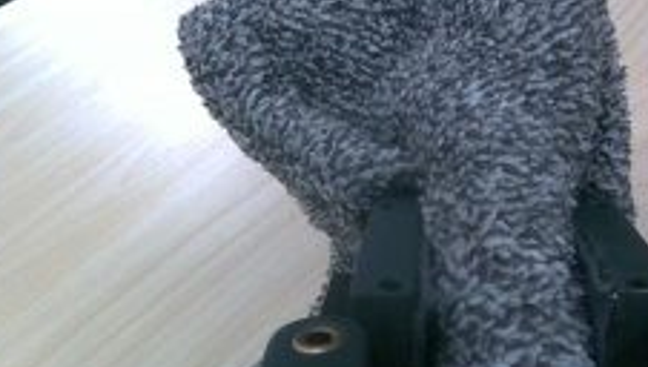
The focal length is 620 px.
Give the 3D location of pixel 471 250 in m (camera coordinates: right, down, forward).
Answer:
(0.020, 0.009, 0.082)

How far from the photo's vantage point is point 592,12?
97mm

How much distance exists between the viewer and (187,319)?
0.241 metres

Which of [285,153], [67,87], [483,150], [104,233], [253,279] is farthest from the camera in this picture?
[67,87]

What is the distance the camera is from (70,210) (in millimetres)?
286

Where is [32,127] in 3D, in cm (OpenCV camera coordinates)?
(-13.7, -2.6, 32.6)

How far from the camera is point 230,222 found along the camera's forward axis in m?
0.266

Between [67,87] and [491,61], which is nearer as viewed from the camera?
[491,61]

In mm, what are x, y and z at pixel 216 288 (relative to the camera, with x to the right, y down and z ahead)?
(-40, 40, 247)

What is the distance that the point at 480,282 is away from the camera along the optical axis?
3.11 inches

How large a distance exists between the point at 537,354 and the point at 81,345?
8.25 inches

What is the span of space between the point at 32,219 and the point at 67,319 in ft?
0.187

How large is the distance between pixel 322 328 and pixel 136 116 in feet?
0.868

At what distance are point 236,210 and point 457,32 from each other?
179 millimetres

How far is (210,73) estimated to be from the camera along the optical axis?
12.2 centimetres

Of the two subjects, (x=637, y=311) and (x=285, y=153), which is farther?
(x=285, y=153)

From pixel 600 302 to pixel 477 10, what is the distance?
53 millimetres

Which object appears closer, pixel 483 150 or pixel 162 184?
pixel 483 150

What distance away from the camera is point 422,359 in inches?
2.99

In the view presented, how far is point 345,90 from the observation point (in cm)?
11.8

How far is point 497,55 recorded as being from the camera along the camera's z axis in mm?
96

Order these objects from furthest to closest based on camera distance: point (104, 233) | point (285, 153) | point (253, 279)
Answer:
point (104, 233) > point (253, 279) > point (285, 153)
